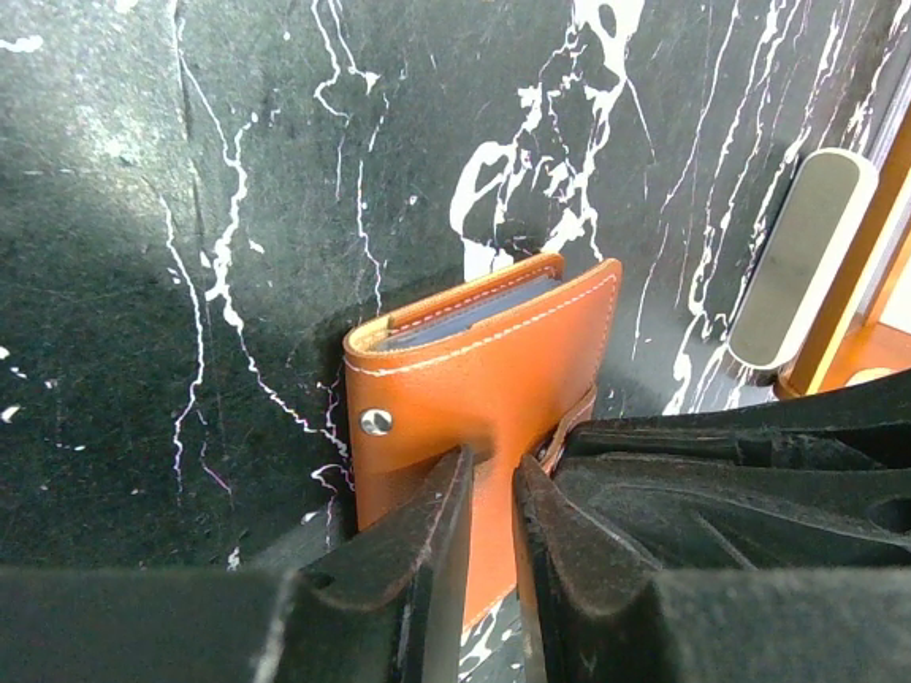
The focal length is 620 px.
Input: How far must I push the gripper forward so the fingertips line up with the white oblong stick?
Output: About 15.1 centimeters along the axis.
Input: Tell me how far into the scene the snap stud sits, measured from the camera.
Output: Roughly 12.4 centimeters from the viewpoint.
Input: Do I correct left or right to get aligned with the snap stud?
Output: It's left for the snap stud.
